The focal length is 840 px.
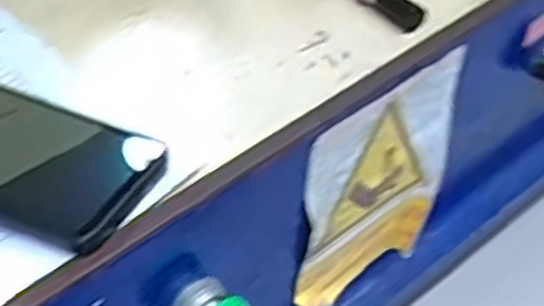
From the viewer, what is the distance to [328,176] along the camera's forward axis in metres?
0.482

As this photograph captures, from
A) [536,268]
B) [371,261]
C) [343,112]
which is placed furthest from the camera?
[536,268]

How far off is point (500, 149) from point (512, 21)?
3.81 inches

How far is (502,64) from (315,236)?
21.1cm

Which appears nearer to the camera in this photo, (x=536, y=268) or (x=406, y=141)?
(x=406, y=141)

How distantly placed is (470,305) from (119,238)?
505mm

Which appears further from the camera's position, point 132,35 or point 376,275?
point 376,275

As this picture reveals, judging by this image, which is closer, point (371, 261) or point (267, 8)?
point (267, 8)

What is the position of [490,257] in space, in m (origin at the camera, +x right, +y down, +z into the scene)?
(0.199, 0.096, 0.792)

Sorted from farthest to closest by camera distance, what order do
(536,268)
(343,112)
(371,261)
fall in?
1. (536,268)
2. (371,261)
3. (343,112)

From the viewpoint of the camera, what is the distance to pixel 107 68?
19.08 inches

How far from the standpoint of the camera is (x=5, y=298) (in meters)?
0.354

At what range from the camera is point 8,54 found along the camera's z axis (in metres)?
0.487

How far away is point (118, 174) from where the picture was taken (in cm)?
41.7

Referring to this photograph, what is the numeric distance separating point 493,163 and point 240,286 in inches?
9.58

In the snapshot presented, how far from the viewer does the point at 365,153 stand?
0.505 metres

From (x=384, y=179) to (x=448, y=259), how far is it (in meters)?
0.132

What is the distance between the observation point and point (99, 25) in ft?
1.706

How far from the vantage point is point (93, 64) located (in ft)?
1.606

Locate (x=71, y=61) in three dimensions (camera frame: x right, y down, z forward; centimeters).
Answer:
(-11.9, -5.4, 49.1)

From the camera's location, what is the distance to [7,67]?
48.0 centimetres

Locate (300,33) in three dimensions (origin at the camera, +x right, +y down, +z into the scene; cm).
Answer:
(1.7, -7.1, 50.6)
